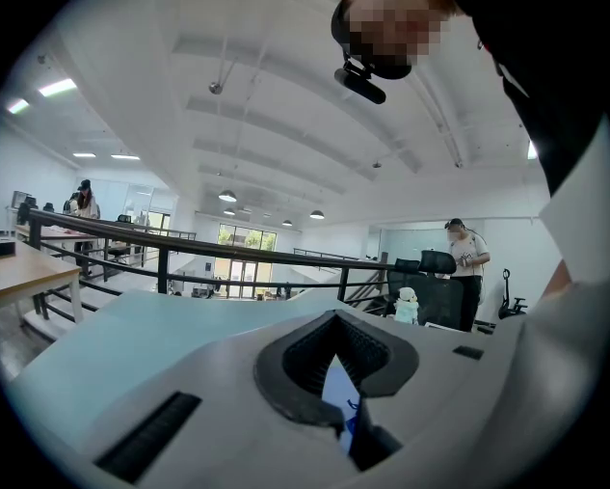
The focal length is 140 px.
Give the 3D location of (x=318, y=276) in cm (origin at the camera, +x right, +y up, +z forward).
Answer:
(54.5, -128.7, 575.8)

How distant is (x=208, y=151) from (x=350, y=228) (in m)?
5.360

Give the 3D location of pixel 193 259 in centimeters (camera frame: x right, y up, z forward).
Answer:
(-500.3, -72.2, 550.2)

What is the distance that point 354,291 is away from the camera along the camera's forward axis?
3468 mm

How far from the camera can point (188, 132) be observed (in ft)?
8.118

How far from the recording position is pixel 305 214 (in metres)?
6.736

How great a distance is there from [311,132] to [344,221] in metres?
3.300

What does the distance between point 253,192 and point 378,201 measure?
4.814 m

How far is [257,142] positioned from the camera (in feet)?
10.550

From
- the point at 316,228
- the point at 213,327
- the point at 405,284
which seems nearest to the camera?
the point at 213,327

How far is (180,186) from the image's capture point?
3.357 meters

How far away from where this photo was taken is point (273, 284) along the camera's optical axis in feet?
3.269

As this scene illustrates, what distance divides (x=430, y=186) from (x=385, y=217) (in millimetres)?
1638

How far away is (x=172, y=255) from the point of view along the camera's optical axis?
365.4 centimetres

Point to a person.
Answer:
(468,258)

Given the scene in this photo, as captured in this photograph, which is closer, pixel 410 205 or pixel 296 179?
pixel 410 205

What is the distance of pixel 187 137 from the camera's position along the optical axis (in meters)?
2.602

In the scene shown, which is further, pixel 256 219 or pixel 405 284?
pixel 256 219
